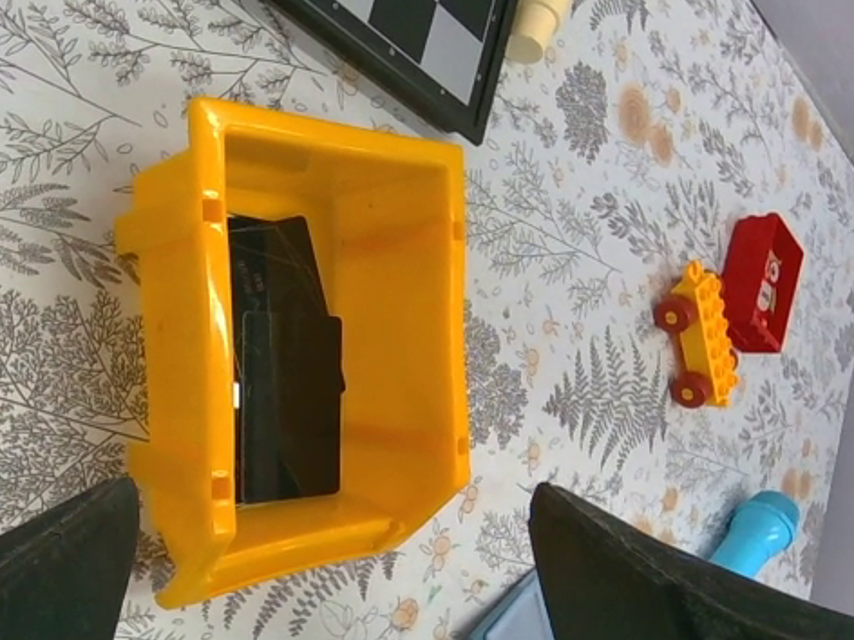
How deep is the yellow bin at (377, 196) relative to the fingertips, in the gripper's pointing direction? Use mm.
About 193mm.
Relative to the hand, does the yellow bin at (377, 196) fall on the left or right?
Pretty sure it's right.
